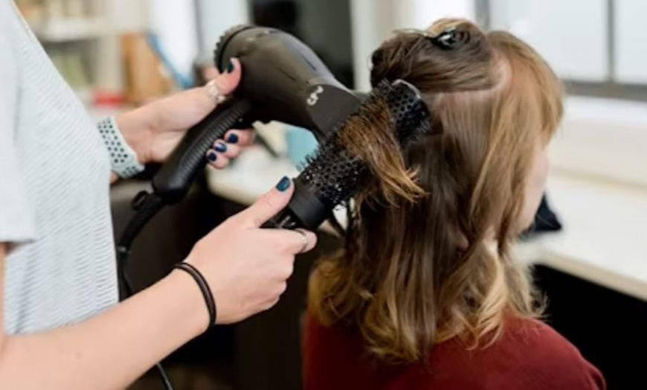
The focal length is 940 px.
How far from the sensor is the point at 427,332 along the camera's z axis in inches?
39.1

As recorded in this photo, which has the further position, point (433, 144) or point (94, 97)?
point (94, 97)

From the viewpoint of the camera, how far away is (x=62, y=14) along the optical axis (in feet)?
11.2

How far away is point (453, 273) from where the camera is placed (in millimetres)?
1019

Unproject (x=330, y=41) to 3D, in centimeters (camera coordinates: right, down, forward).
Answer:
(2, -38, 233)

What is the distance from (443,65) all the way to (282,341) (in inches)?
40.5

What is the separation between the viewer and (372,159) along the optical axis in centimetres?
83

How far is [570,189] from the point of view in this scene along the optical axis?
5.43 feet

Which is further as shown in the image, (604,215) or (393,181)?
(604,215)

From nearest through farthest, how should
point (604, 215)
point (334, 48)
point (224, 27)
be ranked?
1. point (604, 215)
2. point (334, 48)
3. point (224, 27)

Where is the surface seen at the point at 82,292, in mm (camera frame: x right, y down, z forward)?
(-216, 88, 848)

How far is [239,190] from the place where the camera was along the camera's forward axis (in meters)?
1.87

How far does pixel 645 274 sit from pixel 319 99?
1.62 ft

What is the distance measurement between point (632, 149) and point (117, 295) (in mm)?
1064

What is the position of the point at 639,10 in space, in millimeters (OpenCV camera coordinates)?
(613, -358, 1828)

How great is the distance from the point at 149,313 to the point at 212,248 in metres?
0.08

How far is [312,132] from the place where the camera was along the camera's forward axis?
3.11 ft

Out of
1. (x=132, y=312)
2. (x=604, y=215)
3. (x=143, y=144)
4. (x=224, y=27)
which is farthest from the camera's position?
(x=224, y=27)

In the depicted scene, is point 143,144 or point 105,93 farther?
point 105,93

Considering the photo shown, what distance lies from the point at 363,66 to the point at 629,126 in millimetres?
712

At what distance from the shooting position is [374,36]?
2.12 meters

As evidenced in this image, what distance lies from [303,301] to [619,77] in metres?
0.77

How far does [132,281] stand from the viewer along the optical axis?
1596mm
